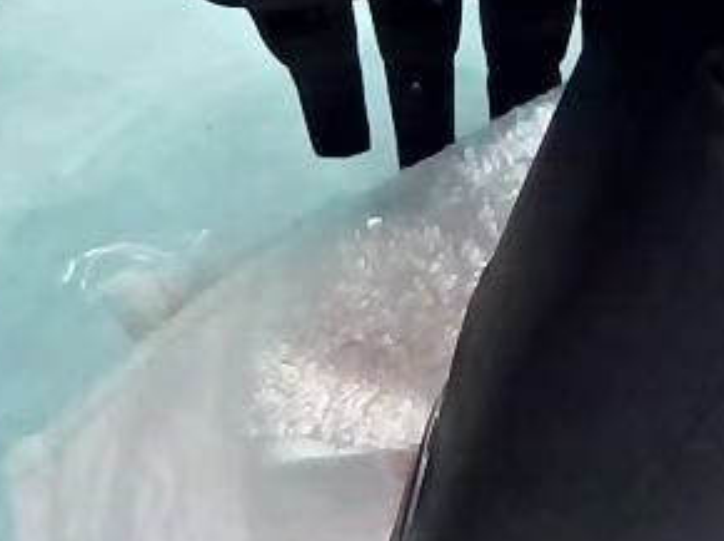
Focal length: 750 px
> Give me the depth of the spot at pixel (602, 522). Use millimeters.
74 millimeters
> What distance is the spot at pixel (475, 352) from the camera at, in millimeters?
78 millimeters
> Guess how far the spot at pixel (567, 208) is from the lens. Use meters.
0.063 meters
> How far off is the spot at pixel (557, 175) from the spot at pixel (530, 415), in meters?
0.023 meters
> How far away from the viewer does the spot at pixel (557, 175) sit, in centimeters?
6.5 centimeters
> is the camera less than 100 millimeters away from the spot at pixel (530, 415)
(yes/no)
yes
